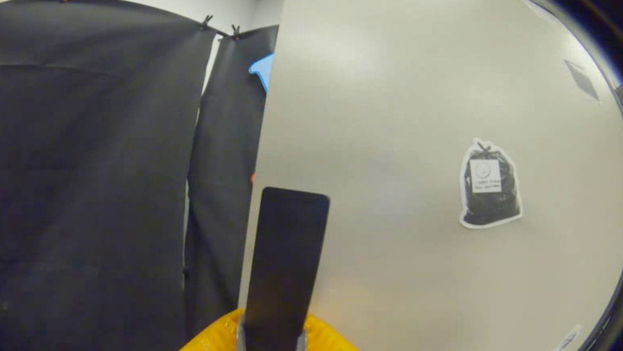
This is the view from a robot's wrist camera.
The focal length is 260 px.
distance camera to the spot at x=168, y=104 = 502 mm
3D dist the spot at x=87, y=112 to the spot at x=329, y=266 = 495 mm
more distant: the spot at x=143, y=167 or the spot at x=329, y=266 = the spot at x=143, y=167
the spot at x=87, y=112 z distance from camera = 322 mm
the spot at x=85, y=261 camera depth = 307 mm
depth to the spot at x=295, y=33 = 171 mm
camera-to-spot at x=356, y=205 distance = 136 mm
